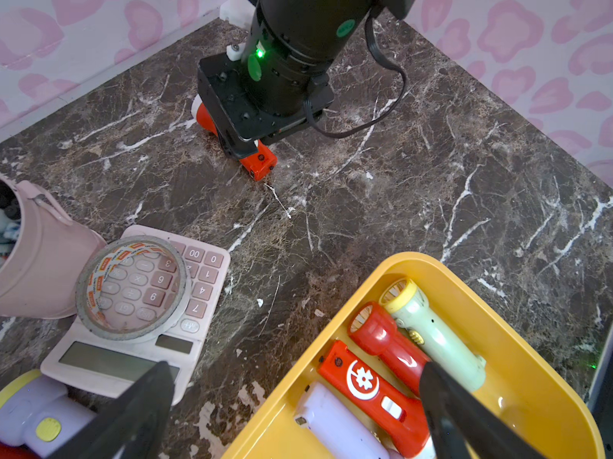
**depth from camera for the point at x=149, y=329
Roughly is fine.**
roughly 22 cm

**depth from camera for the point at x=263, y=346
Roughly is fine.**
roughly 27 cm

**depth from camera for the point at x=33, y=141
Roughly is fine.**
roughly 30 cm

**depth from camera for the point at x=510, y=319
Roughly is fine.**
roughly 33 cm

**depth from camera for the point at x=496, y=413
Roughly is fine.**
roughly 29 cm

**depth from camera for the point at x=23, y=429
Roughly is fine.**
roughly 19 cm

